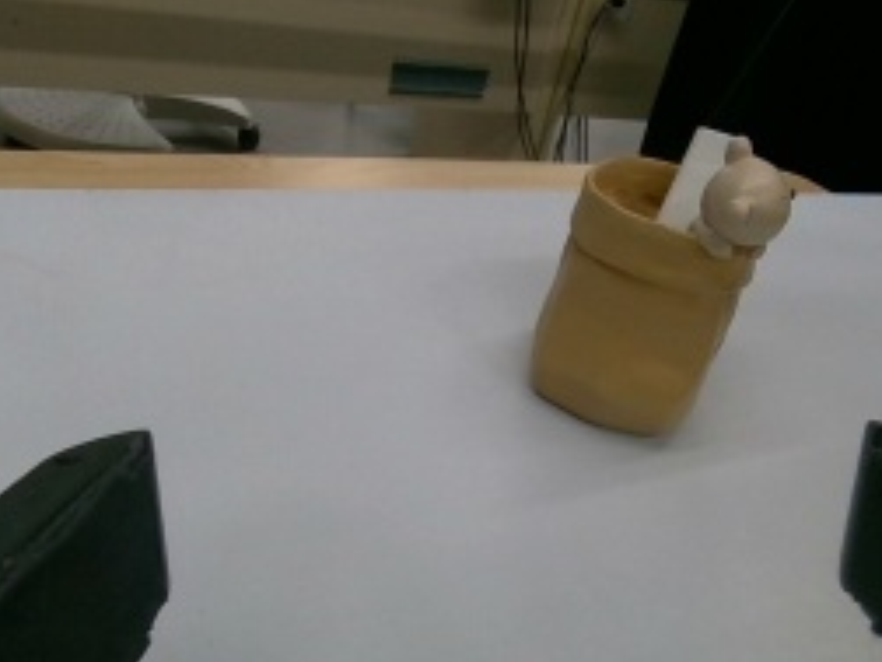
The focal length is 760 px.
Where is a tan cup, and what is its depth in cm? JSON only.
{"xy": [642, 299], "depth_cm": 25.4}
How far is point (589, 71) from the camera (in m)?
1.561
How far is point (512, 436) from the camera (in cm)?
27.0
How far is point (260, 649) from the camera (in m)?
0.186
